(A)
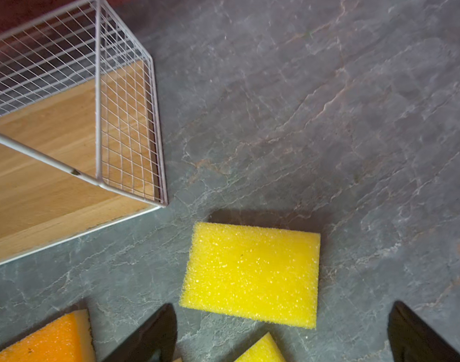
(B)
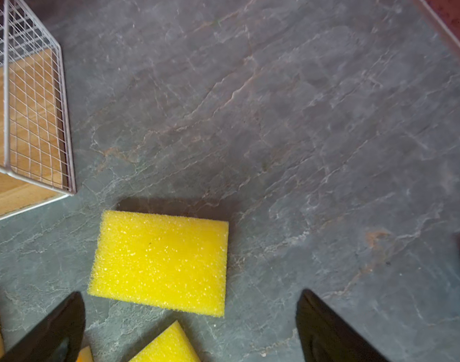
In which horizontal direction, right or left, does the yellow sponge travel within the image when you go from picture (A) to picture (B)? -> left
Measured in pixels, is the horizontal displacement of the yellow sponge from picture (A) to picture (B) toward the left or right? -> left
